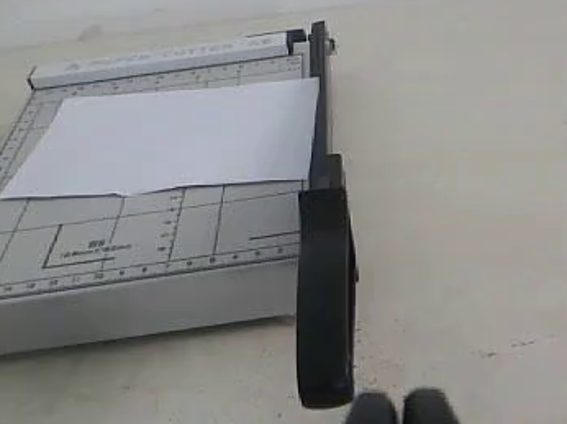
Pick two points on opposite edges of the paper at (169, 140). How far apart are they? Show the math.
True size ≈ 16.1 cm
Edge pixels: (30, 152), (314, 129)
Size in pixels = √((314 - 30)² + (152 - 129)²) = 285 px
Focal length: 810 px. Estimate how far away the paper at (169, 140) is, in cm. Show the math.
Depth = focal length · true size / size in pixels = 810 · 16.1 / 285 = 45.8 cm
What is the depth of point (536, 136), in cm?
47.7
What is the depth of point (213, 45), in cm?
51.7
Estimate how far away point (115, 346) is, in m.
0.382
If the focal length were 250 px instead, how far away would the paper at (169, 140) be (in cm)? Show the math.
Depth = focal length · true size / size in pixels = 250 · 16.1 / 285 = 14.1 cm
